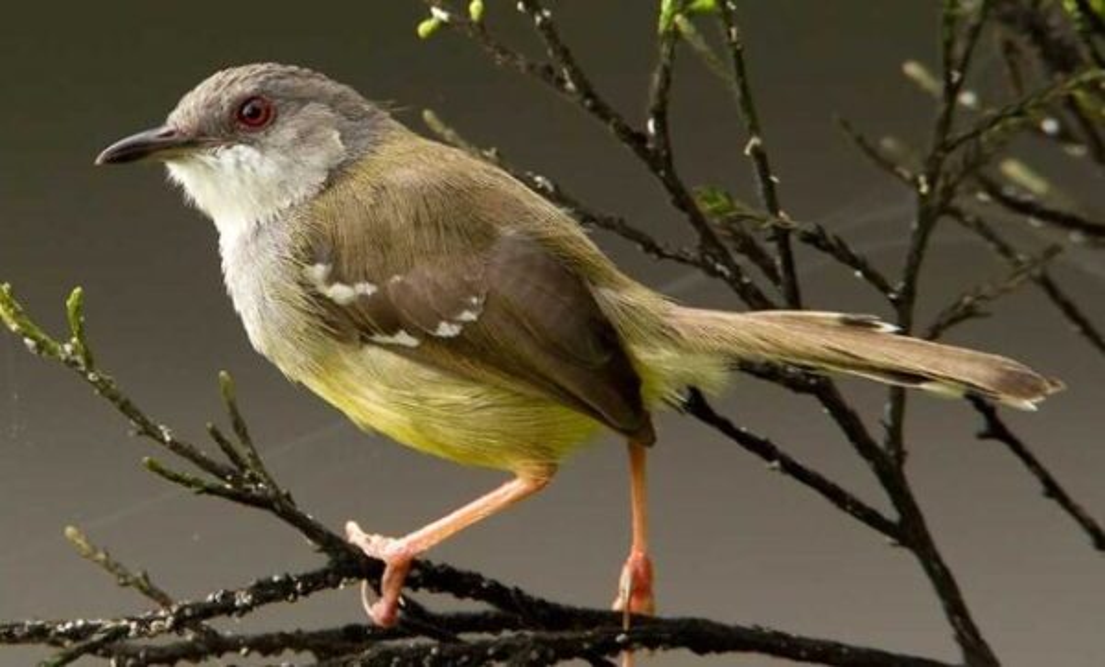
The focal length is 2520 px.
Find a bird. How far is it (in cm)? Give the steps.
Position in the image: (472, 299)
Edges: (96, 159), (1032, 402)
Apparent span = sqrt((1032 - 96)**2 + (402 - 159)**2) = 967 px
Physical span ~ 12.6 cm
Distance = focal length * physical span / apparent span = 2520 * 12.6 / 967 = 32.8 cm
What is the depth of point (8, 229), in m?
0.46
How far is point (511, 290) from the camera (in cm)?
32.3
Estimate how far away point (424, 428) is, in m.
0.33
